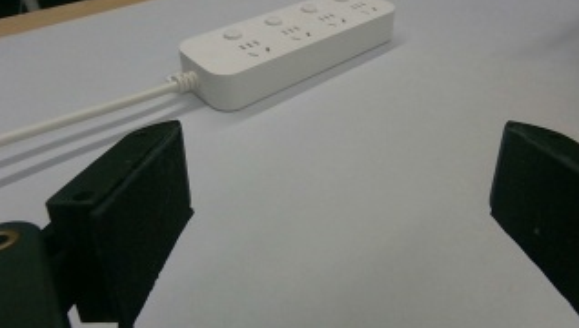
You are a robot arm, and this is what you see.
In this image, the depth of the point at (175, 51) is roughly three hundred sixty-nine millimetres.
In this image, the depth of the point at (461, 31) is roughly four hundred two millimetres.
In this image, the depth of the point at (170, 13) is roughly four hundred thirty-four millimetres.
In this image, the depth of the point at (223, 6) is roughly four hundred forty-nine millimetres.
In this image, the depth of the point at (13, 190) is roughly two hundred forty-five millimetres.
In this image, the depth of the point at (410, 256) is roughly two hundred six millimetres.
